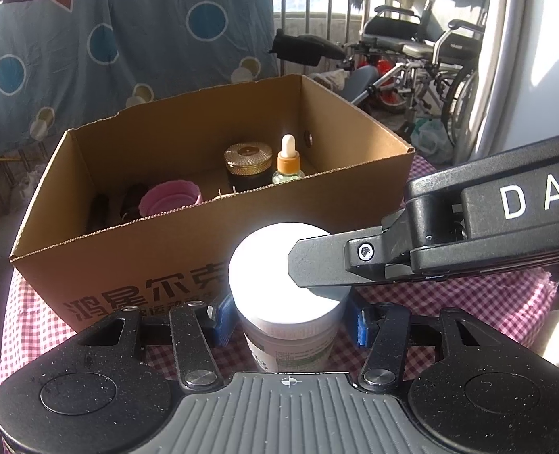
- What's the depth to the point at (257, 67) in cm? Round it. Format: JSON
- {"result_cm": 141}
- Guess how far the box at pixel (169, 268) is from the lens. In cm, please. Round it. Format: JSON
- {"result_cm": 19}
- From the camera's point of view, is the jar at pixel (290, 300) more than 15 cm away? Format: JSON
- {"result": false}
